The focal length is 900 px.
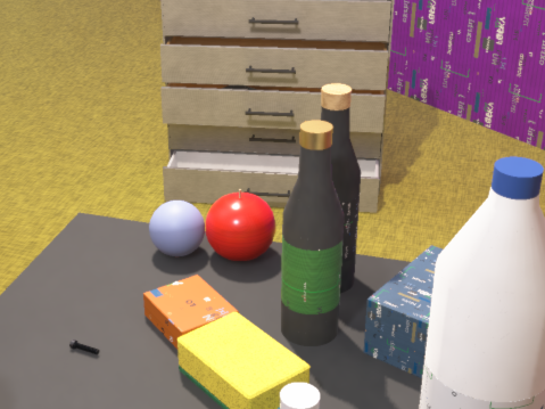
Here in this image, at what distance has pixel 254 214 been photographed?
1031 mm

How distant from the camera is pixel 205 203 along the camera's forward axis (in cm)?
288.8

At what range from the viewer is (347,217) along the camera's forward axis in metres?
0.969

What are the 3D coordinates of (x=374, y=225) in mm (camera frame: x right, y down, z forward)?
(311, 63, 2774)

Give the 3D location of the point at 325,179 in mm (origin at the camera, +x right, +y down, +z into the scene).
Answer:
(50, -23, 856)

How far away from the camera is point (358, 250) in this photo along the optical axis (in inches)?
104.07

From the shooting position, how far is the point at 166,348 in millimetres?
920

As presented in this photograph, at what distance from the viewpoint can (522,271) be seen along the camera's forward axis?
58.5 cm

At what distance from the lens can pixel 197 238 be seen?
1.052 meters

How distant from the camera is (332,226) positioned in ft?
2.841

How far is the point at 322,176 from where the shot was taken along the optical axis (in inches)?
33.54

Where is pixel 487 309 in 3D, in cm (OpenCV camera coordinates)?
(13.8, 6.8, 59.0)
